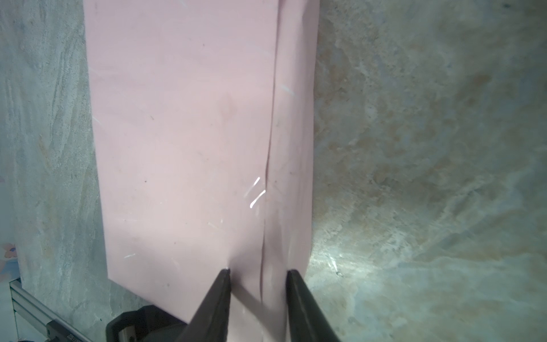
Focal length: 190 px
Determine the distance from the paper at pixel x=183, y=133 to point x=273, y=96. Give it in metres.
approximately 0.051m
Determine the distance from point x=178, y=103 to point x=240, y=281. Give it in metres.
approximately 0.085m
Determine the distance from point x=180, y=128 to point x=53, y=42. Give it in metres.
approximately 0.354m
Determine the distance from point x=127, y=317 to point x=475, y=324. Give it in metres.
approximately 0.245m
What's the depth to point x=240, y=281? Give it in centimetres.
approximately 8.2cm
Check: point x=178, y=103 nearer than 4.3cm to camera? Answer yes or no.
no
